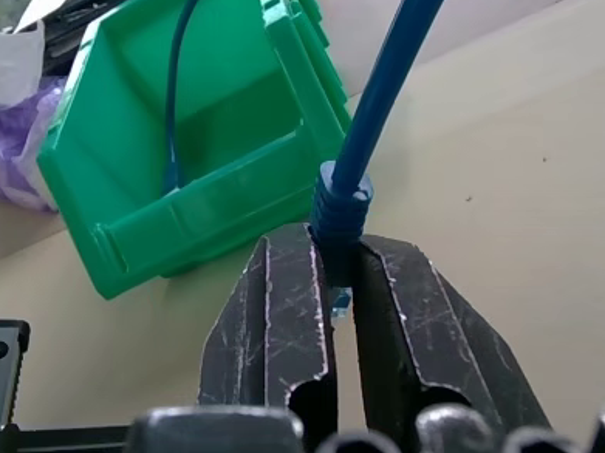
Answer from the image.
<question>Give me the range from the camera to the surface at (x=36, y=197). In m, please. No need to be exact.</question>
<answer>about 0.34 meters</answer>
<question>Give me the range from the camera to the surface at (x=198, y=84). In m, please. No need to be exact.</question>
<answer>about 0.34 meters</answer>
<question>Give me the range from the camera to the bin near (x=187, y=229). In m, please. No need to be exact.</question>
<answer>about 0.24 meters</answer>
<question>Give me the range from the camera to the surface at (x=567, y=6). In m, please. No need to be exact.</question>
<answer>about 0.27 meters</answer>
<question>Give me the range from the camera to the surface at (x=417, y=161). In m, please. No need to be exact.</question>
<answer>about 0.25 meters</answer>
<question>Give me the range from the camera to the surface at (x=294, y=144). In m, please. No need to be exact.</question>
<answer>about 0.23 meters</answer>
